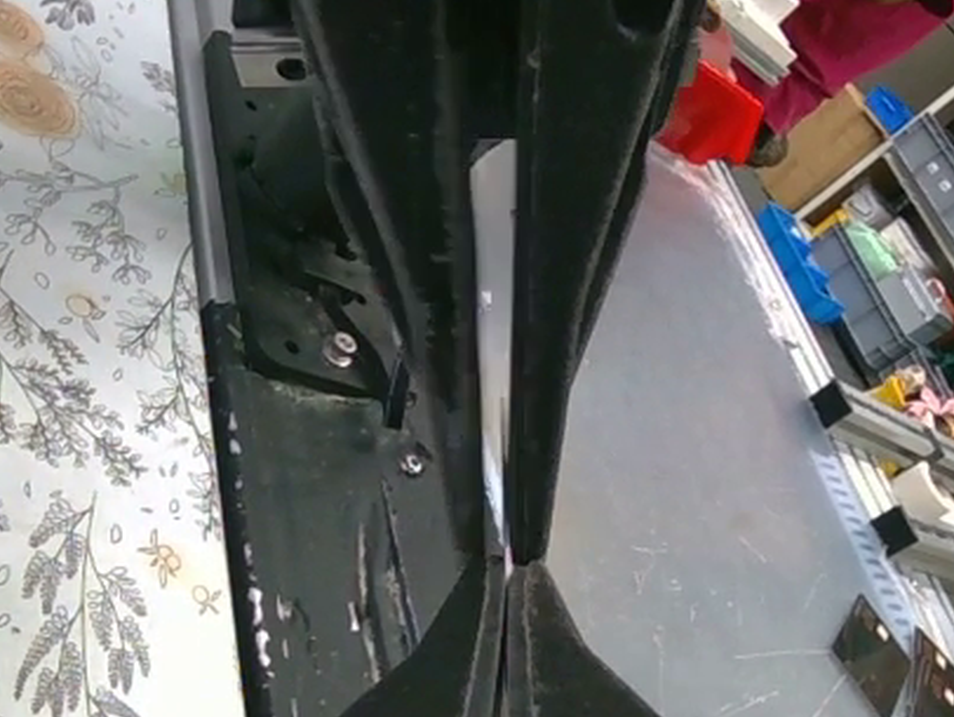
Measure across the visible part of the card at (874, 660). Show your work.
Physical span ≈ 5.4 cm
Edges: (846, 622), (901, 695)
Span in the image = sqrt((901 - 846)^2 + (695 - 622)^2) = 91 px
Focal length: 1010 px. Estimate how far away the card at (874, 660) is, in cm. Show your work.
Distance = focal length * physical span / span in the image = 1010 * 5.4 / 91 = 59.9 cm
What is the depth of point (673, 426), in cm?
59.3
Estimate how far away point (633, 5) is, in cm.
11.8
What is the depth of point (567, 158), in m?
0.123
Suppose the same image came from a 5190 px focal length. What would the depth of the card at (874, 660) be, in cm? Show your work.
Distance = focal length * physical span / span in the image = 5190 * 5.4 / 91 = 308.0 cm
